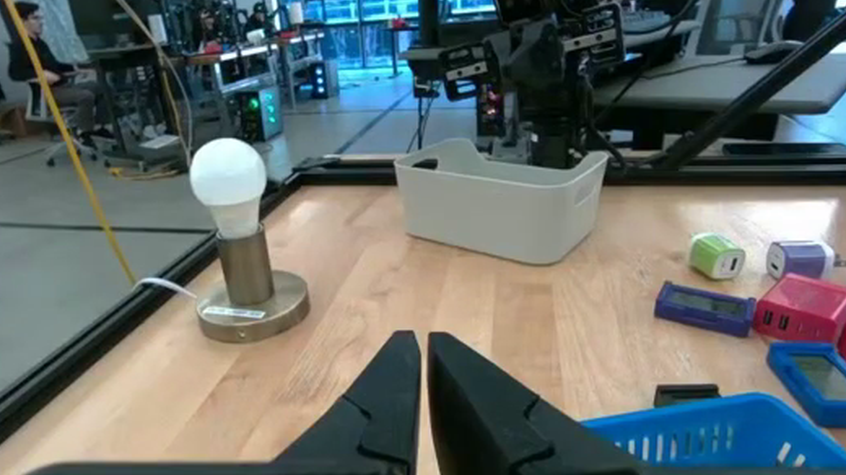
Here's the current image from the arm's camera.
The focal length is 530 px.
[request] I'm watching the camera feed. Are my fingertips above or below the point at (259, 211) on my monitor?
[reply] below
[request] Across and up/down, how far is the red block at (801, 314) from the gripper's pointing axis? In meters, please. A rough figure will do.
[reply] right 0.28, down 0.10
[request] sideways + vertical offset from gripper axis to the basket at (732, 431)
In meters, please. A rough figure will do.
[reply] right 0.16, down 0.10
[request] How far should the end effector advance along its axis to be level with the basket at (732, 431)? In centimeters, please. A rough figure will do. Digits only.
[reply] 11
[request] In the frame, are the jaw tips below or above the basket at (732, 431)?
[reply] above
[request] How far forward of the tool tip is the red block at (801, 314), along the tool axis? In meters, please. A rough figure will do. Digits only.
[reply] 0.22
